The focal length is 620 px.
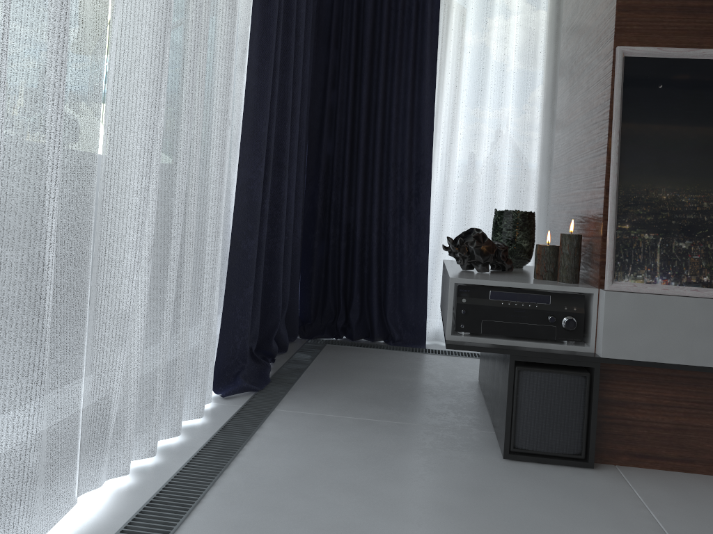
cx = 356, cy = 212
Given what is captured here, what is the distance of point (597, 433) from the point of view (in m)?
1.78

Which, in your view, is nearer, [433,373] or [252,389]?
[252,389]

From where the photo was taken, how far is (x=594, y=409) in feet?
5.66

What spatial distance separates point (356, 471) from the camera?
161 cm

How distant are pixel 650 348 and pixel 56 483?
4.92ft

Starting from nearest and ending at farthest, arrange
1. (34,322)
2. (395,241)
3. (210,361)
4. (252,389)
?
(34,322), (210,361), (252,389), (395,241)

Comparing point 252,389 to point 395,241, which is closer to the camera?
point 252,389

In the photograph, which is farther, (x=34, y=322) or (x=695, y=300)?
(x=695, y=300)

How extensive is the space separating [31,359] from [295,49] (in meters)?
1.99

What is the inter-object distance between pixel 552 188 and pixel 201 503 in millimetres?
1810

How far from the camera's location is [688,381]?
1750 mm

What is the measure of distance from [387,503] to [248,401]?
2.67 feet

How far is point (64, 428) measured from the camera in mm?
1216

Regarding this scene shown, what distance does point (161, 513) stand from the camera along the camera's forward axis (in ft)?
4.35

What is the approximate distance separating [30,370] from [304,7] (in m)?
2.14

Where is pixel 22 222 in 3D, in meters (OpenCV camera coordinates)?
(-0.57, 0.02, 1.05)

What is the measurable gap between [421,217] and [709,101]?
5.52ft

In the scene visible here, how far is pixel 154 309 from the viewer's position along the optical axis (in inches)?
62.9

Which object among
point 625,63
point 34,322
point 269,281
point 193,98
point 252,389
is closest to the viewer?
point 34,322

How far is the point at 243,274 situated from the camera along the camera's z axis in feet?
7.44

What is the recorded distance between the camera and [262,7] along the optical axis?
2322mm

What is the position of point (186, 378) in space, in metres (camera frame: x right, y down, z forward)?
(-0.52, 0.51, 1.87)

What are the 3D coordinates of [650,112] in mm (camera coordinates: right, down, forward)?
(840, -286, 1756)
